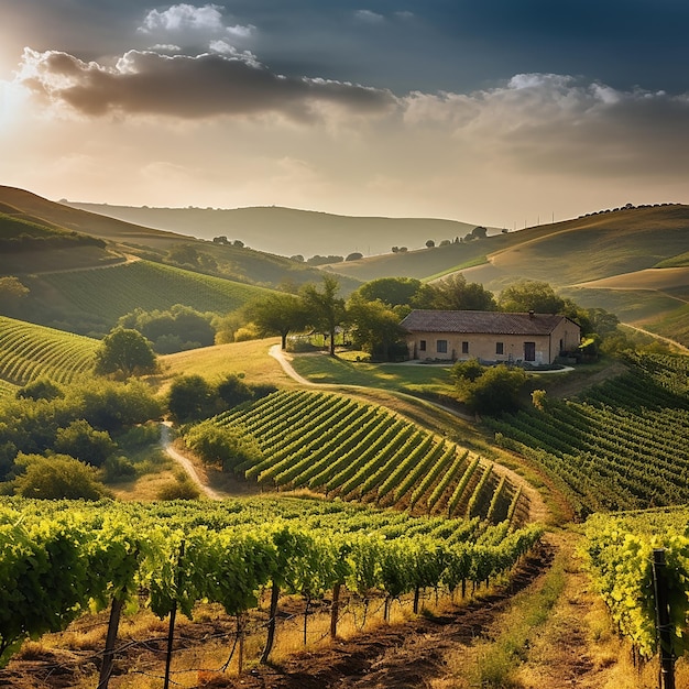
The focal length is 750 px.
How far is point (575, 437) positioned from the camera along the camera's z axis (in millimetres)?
57375

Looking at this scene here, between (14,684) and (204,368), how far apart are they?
66204 millimetres

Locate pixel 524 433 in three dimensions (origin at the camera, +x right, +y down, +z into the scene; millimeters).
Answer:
(13688, 6739, 56906)

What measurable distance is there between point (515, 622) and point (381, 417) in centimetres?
3589

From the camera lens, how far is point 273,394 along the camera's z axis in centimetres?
6488

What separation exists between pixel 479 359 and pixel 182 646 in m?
59.3

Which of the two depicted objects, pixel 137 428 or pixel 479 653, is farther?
pixel 137 428

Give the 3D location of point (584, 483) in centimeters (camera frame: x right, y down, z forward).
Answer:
(1582, 916, 4922)

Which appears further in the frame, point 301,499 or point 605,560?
point 301,499

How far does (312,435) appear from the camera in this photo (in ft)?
181

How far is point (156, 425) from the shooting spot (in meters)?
65.6

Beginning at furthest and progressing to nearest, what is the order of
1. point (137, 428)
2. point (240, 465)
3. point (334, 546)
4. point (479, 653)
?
point (137, 428), point (240, 465), point (334, 546), point (479, 653)

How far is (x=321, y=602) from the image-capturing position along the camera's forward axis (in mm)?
23594

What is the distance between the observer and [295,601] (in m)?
23.9

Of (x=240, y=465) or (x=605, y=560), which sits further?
(x=240, y=465)

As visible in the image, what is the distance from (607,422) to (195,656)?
51.2m

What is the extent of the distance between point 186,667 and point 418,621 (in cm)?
856

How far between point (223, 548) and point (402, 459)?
3527 cm

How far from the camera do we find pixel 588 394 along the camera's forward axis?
65.8 meters

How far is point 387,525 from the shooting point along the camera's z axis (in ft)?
108

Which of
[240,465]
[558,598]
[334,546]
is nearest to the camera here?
[334,546]

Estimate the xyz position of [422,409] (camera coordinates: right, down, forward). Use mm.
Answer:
(6051, 5107, 58344)

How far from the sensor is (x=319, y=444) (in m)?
53.9
